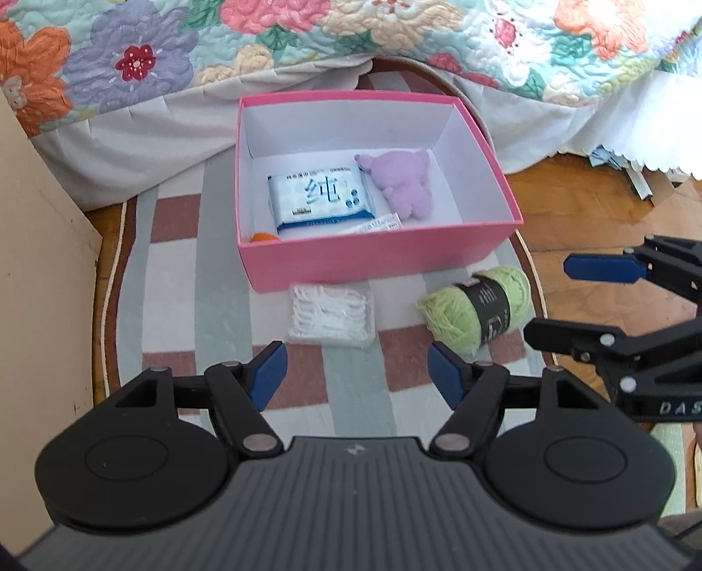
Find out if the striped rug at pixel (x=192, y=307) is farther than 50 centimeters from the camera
Nope
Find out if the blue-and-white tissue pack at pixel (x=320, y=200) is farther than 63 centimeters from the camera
Nope
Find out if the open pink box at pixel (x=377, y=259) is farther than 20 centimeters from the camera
Yep
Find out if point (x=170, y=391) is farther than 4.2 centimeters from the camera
Yep
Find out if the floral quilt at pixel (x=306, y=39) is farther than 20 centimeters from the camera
Yep
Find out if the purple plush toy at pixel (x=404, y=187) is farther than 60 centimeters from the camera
Nope
